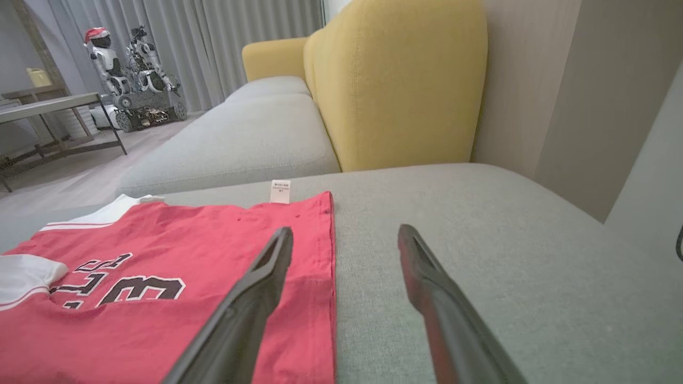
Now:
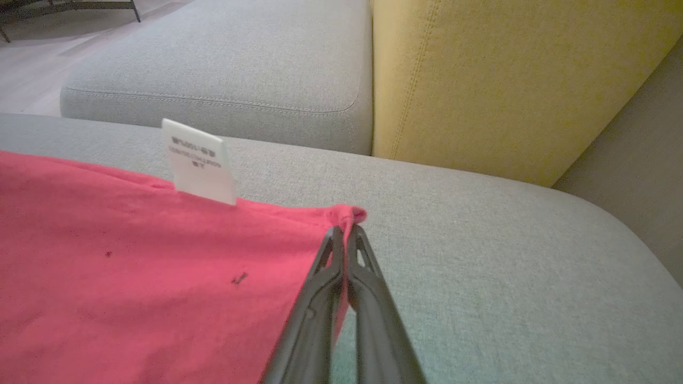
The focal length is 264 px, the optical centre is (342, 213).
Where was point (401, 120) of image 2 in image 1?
[356, 153]
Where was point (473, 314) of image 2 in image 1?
[411, 203]
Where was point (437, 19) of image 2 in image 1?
[357, 94]
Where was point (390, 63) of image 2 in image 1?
[340, 124]
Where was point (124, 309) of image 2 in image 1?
[251, 225]
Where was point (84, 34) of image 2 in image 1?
[79, 172]
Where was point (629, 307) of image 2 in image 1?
[496, 189]
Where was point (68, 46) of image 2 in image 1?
[67, 183]
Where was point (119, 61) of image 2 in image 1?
[159, 164]
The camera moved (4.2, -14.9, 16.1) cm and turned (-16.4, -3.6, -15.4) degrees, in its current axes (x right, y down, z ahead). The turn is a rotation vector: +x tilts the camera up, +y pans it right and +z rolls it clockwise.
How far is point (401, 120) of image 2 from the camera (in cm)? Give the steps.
Match in image 1: (356, 153)
Lens distortion: small
With the camera's turn undone = (356, 153) rotated by (16.4, 3.6, 15.4) degrees = (404, 75)
Disparity in y = 75 - 120 = -45 px
Pixels from centre = 75 - 213 = -138 px
Depth = (focal length * move down - pixels from centre * move ahead) / disparity = (264 * (-14.9) - (-138) * 16.1) / (-45) = (-3933.6 - (-2221.8)) / (-45) = -1711.8 / (-45) = 38.0 cm
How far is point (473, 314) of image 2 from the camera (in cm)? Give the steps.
Match in image 1: (411, 203)
Lens distortion: small
With the camera's turn undone = (411, 203) rotated by (16.4, 3.6, 15.4) degrees = (443, 147)
Disparity in y = 147 - 314 = -167 px
Pixels from centre = 147 - 213 = -66 px
Depth = (focal length * move down - pixels from centre * move ahead) / disparity = (264 * (-14.9) - (-66) * 16.1) / (-167) = (-3933.6 - (-1062.6)) / (-167) = -2871 / (-167) = 17.2 cm
